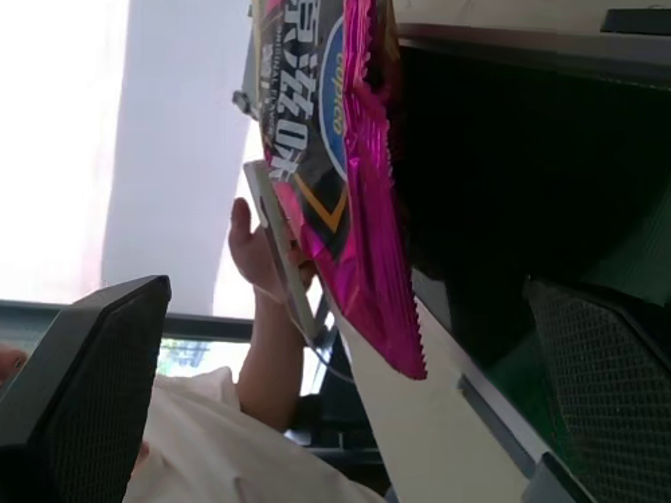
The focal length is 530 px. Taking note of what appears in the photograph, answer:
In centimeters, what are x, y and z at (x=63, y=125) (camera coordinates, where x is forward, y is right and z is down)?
(87.7, -47.3, -22.0)

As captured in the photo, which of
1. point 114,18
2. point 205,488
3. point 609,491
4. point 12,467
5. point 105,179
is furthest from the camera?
point 105,179

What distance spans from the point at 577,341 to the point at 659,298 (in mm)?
28

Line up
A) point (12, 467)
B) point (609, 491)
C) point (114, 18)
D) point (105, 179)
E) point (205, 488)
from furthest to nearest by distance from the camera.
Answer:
point (105, 179) → point (114, 18) → point (205, 488) → point (609, 491) → point (12, 467)

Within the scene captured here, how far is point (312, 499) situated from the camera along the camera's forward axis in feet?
1.96

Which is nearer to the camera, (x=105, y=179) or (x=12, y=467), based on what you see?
(x=12, y=467)

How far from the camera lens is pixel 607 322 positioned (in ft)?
0.26

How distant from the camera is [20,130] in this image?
867 millimetres

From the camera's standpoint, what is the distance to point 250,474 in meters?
0.59

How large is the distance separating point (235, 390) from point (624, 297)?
0.76m

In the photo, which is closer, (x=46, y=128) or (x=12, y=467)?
(x=12, y=467)

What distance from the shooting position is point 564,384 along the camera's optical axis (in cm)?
9.3

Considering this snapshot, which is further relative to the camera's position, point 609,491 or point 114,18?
point 114,18

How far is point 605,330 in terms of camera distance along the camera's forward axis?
7.9 centimetres

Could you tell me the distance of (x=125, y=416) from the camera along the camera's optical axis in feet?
0.25

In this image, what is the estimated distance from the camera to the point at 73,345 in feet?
0.22

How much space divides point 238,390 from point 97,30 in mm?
615

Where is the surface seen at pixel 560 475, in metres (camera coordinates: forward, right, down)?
(0.119, 0.049, 0.049)

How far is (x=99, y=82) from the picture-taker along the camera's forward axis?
853mm

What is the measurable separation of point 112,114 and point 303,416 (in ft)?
1.98

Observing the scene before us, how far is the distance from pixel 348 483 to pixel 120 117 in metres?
0.70

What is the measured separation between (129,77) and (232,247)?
0.44 metres

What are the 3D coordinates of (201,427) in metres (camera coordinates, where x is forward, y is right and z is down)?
(0.649, -0.167, 0.219)
